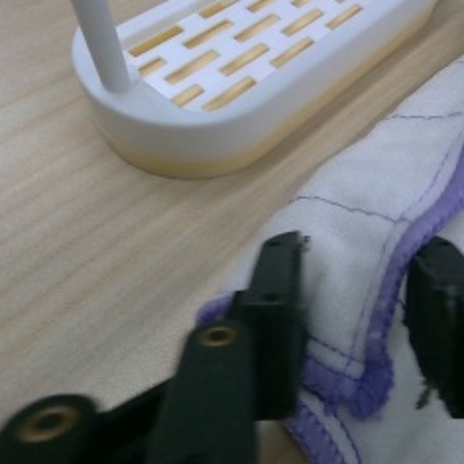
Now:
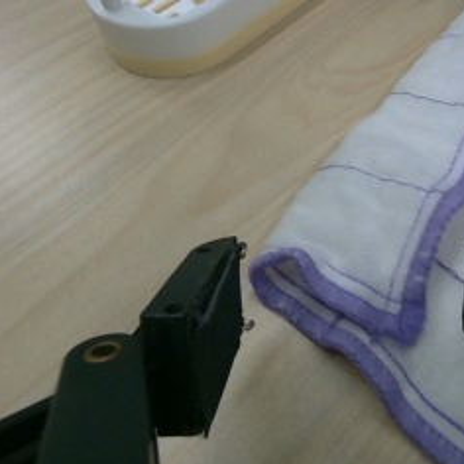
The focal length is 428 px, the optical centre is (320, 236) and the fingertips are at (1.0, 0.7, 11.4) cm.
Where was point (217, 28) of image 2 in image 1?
[255, 127]
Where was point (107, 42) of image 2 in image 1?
[100, 123]
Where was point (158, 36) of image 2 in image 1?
[179, 136]
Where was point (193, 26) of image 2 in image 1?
[226, 127]
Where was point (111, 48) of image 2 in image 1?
[106, 132]
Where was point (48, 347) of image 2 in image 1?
out of view
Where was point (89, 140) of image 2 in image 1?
[73, 272]
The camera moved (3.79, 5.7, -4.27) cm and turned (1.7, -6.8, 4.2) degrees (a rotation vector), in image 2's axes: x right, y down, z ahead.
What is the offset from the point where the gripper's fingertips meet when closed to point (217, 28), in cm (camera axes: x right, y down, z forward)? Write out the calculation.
Same point in image 1: (255, 127)
Lens distortion: small
Corrected for the turn = (255, 127) rotated by (-1.7, 6.8, -4.2) degrees = (299, 145)
Shift in y = 145 − 28 = 117 px
Pixels from centre = 145 − 236 = -91 px
Depth = (focal length × move down − pixels from centre × move ahead) ÷ shift = (428 × 5.7 − (-91) × (-4.27)) ÷ 117 = (2439.6 − 388.57) ÷ 117 = 2051.03 ÷ 117 = 17.5 cm
Right of the camera = (x − centre x) × depth ÷ focal length = (217 − 320) × 17.5 ÷ 428 = -4.2 cm
Down from the camera = (y − centre y) × depth ÷ focal length = (28 − 236) × 17.5 ÷ 428 = -8.5 cm
Offset = (right, down, depth) − fingertips = (-4.2, -8.5, 17.5) − (1.0, 0.7, 11.4) = (-5.2, -9.2, 6.1) cm
Would the fingertips close on that exact spot? no
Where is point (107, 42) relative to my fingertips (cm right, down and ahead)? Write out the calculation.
Same point in image 1: (100, 123)
Lens distortion: small
Corrected for the turn = (100, 123) rotated by (-1.7, 6.8, -4.2) degrees = (155, 156)
Shift in y = 156 − 42 = 114 px
Pixels from centre = 156 − 236 = -80 px
Depth = (focal length × move down − pixels from centre × move ahead) ÷ shift = (428 × 5.7 − (-80) × (-4.27)) ÷ 114 = (2439.6 − 341.6) ÷ 114 = 2098 ÷ 114 = 18.4 cm
Right of the camera ≈ -9.3 cm
Down from the camera ≈ -8.4 cm
Offset = (right, down, depth) − fingertips = (-9.3, -8.4, 18.4) − (1.0, 0.7, 11.4) = (-10.3, -9.1, 7.0) cm
Would the fingertips close on that exact spot? no
